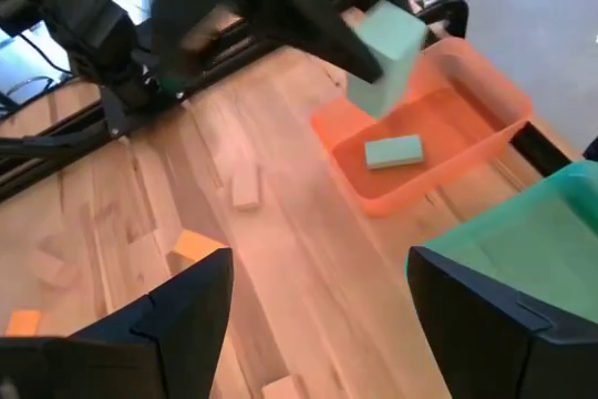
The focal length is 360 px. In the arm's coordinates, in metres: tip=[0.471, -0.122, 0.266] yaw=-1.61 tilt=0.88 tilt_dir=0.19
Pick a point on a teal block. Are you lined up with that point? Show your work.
Teal block: at (395, 151)
Where the gripper would land, going straight down: (378, 349)
Gap right in the picture ≈ 0.043 m
Gap up in the picture ≈ 0.205 m
Picture right, in the arm's axes = (cos(yaw), sin(yaw)) = (cos(-1.61), sin(-1.61)) = (-0.039, -0.999)
Picture up, in the arm's axes = (-sin(yaw), cos(yaw)) = (0.999, -0.039)
Move = gap right × picture right + gap up × picture up = 0.043 × (-0.039, -0.999) + 0.205 × (0.999, -0.039) = (0.203, -0.051) m
New position = tip + move = (0.471, -0.122) + (0.203, -0.051) = (0.674, -0.173) m
Distance to move = √(0.203² + (-0.051)²) = 0.209 m
Lined up (within 0.02 m)? 0.209 ≥ 0.02, so no
